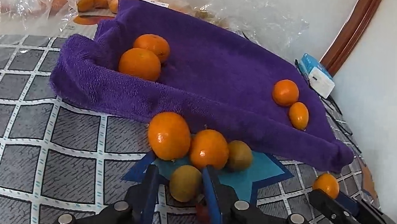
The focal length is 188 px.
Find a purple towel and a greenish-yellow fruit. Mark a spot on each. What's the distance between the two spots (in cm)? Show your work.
Purple towel: at (213, 81), depth ≈ 22.6 cm
Greenish-yellow fruit: at (185, 184), depth ≈ 11.7 cm
Difference in the image plane ≈ 9.8 cm
Depth difference = 22.6 - 11.7 = 10.9 cm
Distance = √(difference in the image plane² + depth difference²) = √(9.8² + 10.9²) = 14.7 cm
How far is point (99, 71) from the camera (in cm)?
12.4
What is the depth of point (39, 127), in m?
0.11
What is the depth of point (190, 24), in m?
0.28
